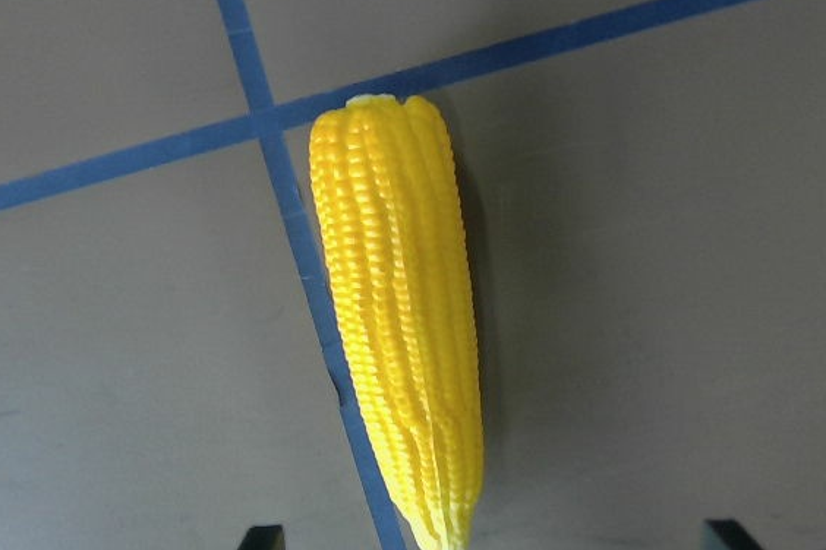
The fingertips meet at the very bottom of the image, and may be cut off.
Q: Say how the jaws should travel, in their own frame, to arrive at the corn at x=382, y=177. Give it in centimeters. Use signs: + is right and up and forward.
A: -3, 9, 7
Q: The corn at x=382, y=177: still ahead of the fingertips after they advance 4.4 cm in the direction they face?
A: Yes
